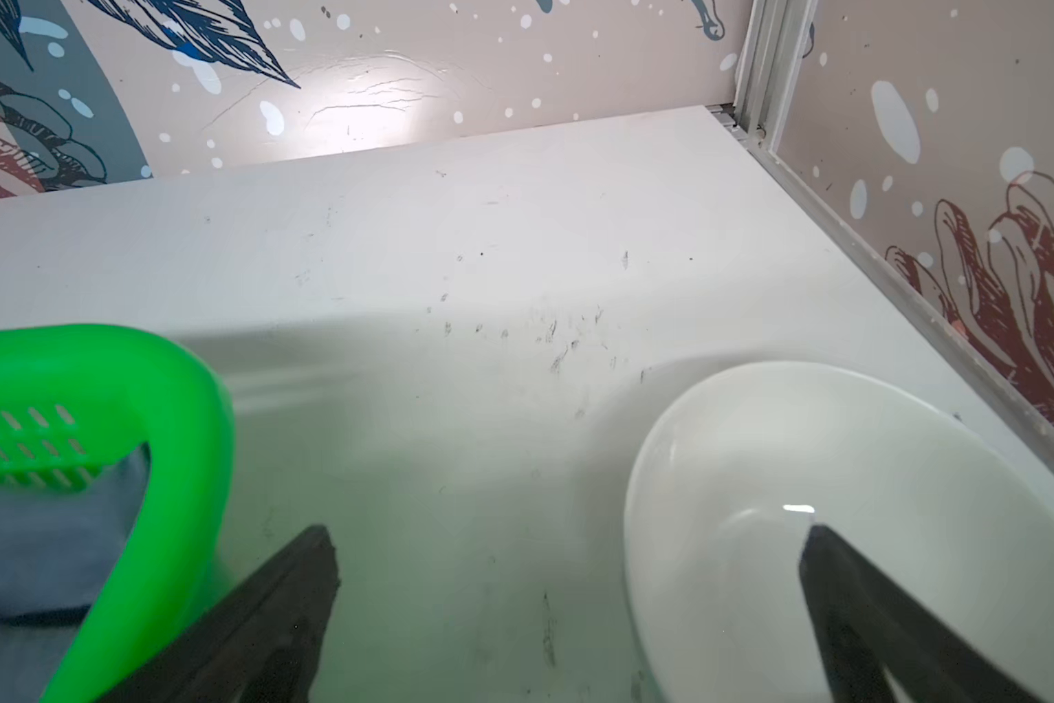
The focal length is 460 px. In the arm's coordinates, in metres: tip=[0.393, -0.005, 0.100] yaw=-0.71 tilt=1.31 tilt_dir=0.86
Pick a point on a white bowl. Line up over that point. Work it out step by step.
White bowl: at (762, 448)
Spot straight below the gripper: (569, 662)
Error right in the image ≈ 0.077 m
Error up in the image ≈ 0.059 m
Image right, in the arm's axes = (cos(yaw), sin(yaw)) = (cos(-0.71), sin(-0.71)) = (0.758, -0.652)
Image up, in the arm's axes = (-sin(yaw), cos(yaw)) = (0.652, 0.758)
Move = error right × image right + error up × image up = 0.077 × (0.758, -0.652) + 0.059 × (0.652, 0.758) = (0.097, -0.005) m
Goal = tip + move = (0.393, -0.005) + (0.097, -0.005) = (0.490, -0.010) m
Distance to move = √(0.097² + (-0.005)²) = 0.097 m
Lined up to begin with (within 0.02 m)? 0.097 ≥ 0.02, so no
